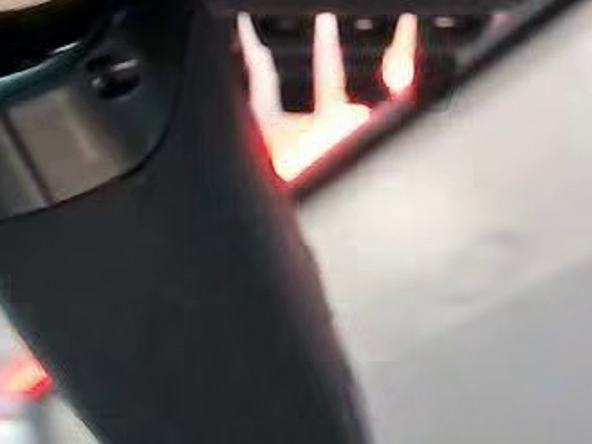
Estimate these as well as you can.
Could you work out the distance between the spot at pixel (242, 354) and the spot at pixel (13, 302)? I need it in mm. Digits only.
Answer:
30
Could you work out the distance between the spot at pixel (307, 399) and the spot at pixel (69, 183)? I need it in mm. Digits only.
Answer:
49
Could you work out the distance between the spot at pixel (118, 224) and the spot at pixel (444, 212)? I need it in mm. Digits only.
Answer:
653
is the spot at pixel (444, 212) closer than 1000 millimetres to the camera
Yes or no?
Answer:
Yes
